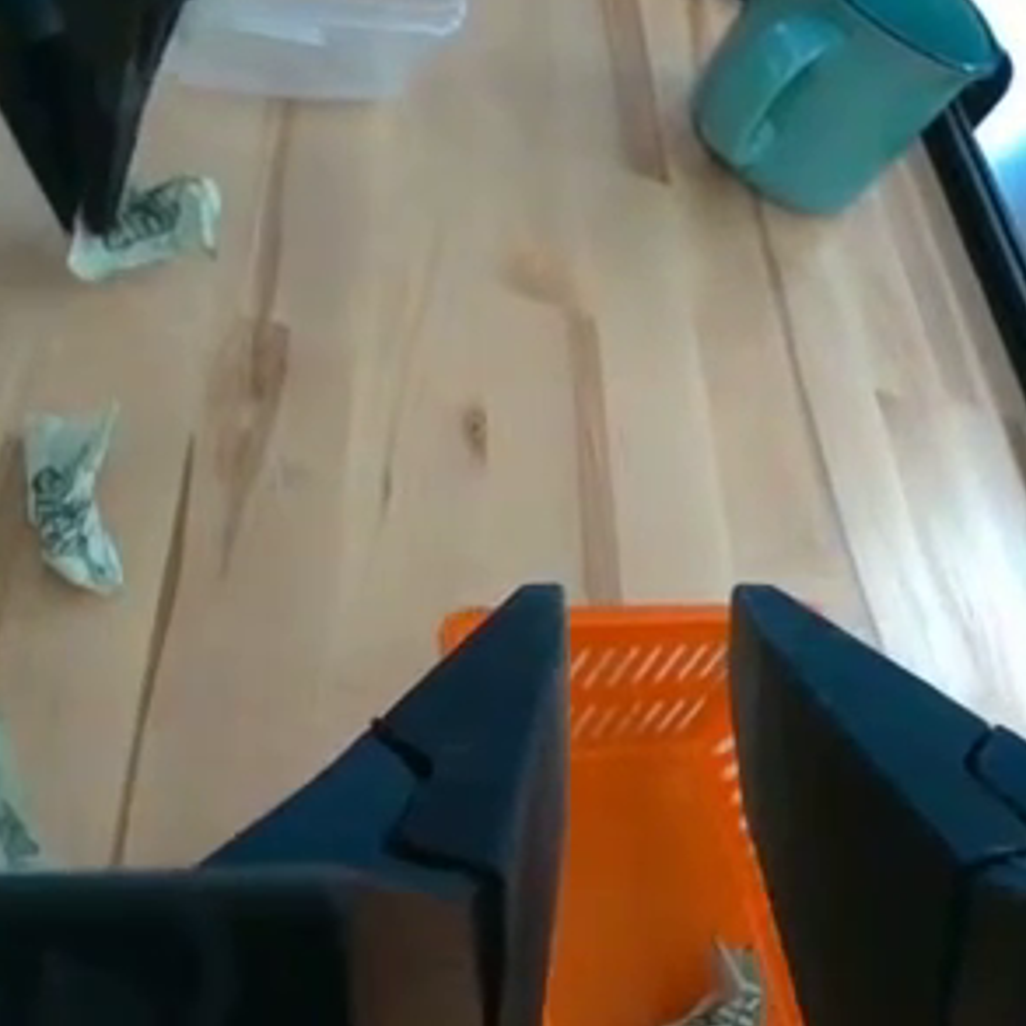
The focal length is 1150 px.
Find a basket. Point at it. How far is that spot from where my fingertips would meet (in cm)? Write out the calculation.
Where the fingertips would meet: pixel (674, 647), depth ≈ 10.9 cm
Basket: pixel (660, 894), depth ≈ 28.8 cm
Ahead = object depth - fingertip depth = 28.8 - 10.9 = 17.9 cm
Right of the fingertips ≈ 1.4 cm
Down from the fingertips ≈ 9.3 cm
Distance = √(ahead² + right² + down²) = √(17.9² + 1.4² + 9.3²) = 20.2 cm
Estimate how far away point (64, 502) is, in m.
0.267
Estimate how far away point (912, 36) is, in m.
0.501
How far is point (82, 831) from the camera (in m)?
0.238
